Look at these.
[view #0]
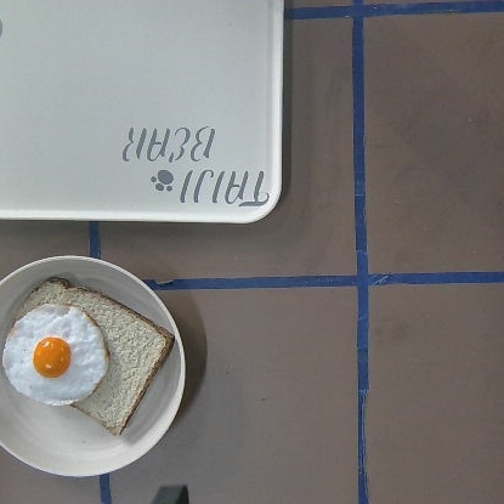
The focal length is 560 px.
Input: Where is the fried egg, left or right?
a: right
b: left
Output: b
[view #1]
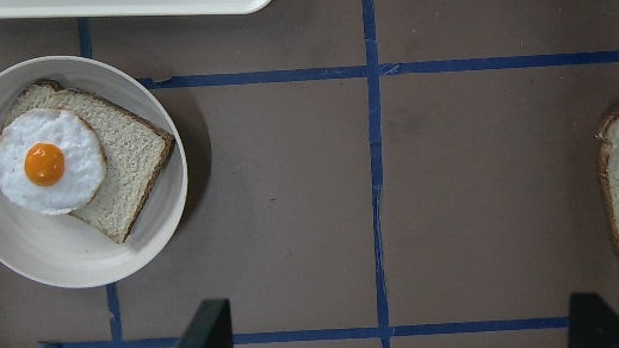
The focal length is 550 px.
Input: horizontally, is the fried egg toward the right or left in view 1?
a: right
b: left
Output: b
